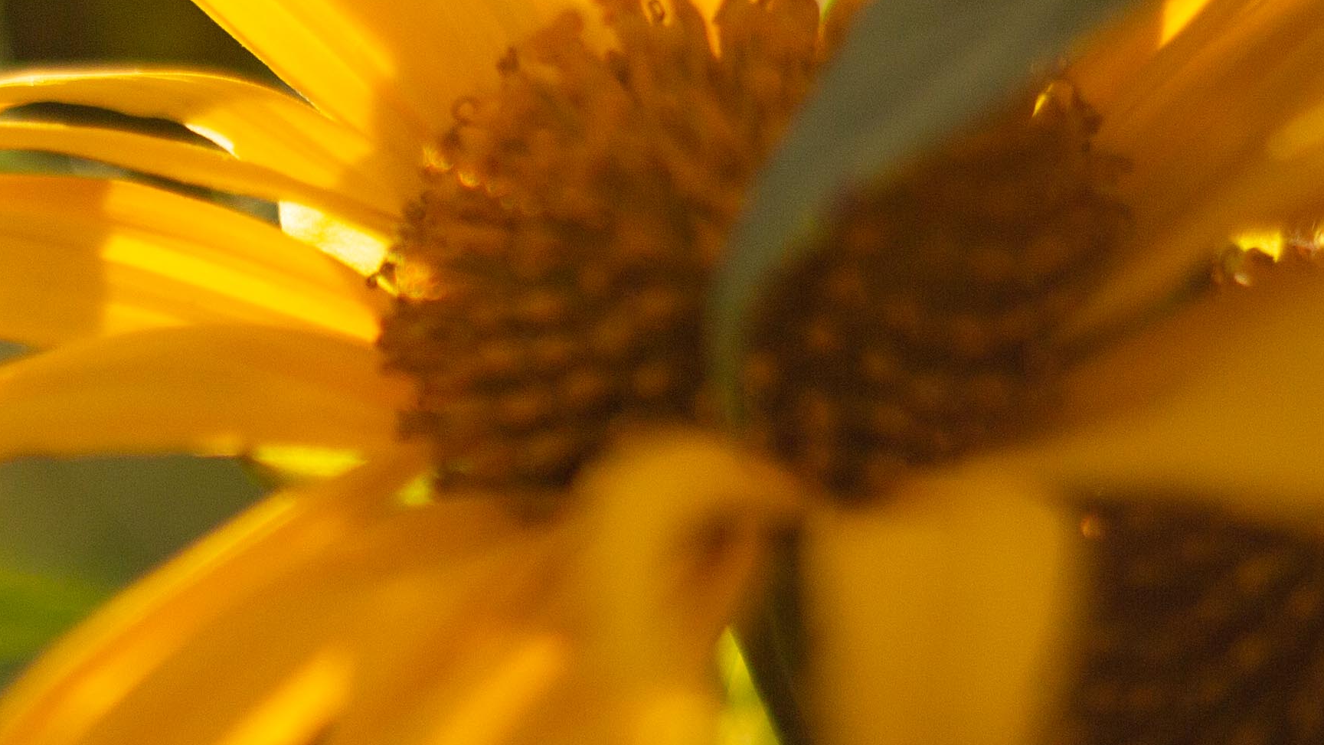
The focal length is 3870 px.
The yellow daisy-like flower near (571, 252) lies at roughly 159 mm from the camera.
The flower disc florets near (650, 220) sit 160 mm from the camera.
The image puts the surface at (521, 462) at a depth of 152 mm.
